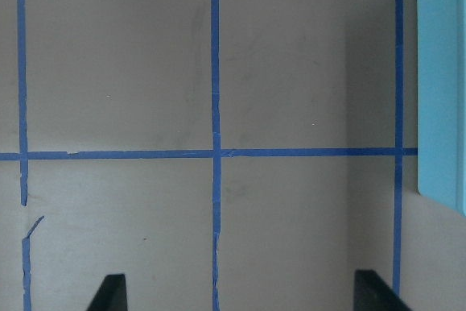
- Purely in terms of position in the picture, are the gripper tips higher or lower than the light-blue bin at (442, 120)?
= lower
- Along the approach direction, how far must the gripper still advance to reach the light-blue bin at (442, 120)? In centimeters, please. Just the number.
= 27.8
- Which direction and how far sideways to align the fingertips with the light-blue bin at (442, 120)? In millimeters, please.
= right: 257
